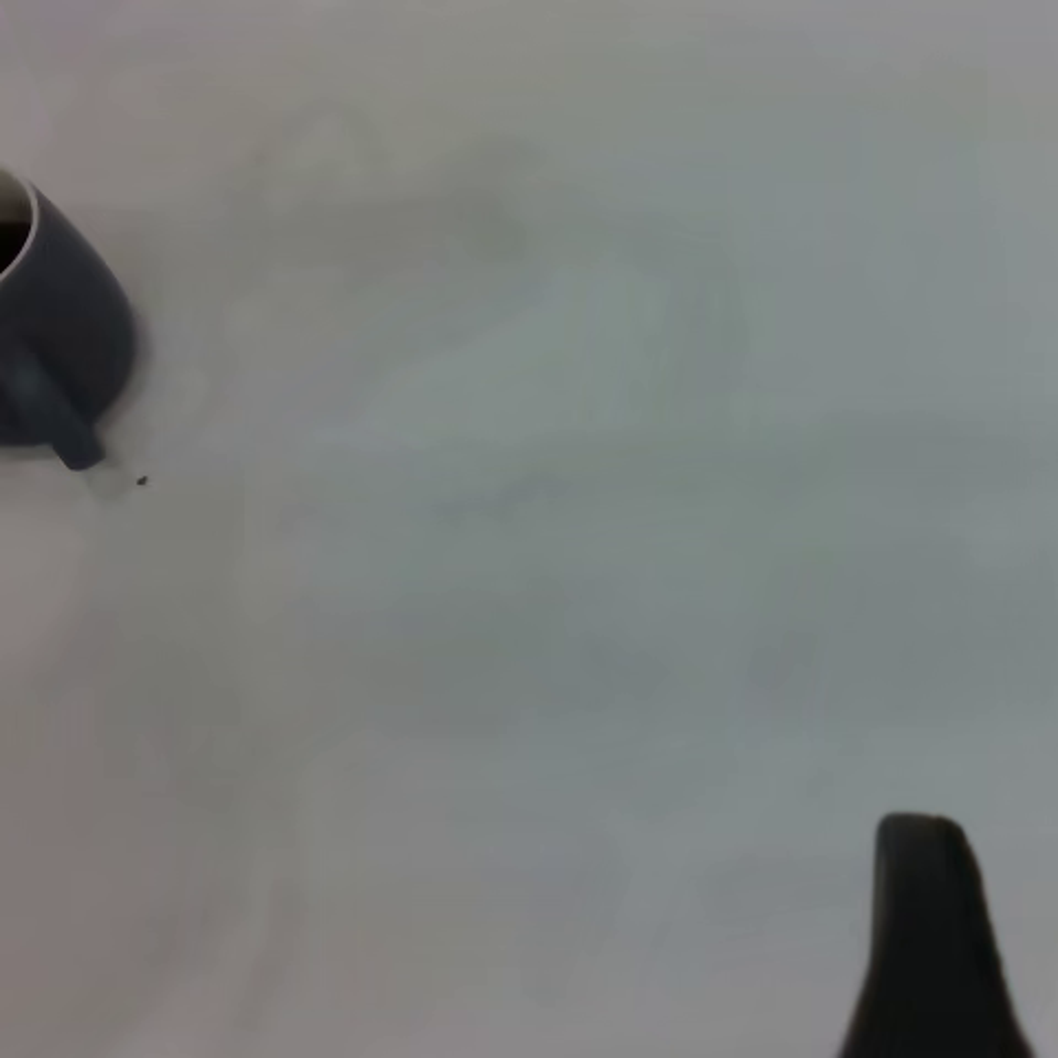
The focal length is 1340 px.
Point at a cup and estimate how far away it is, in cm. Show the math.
Position in the image: (56, 329)
Opposite edges: (69, 221), (69, 468)
Span in the image = 468 - 221 = 247 px
True span: about 9.7 cm
Depth = focal length * true span / span in the image = 1340 * 9.7 / 247 = 52.6 cm
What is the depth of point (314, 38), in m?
0.67
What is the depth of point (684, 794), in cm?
47.9
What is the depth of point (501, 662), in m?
0.51
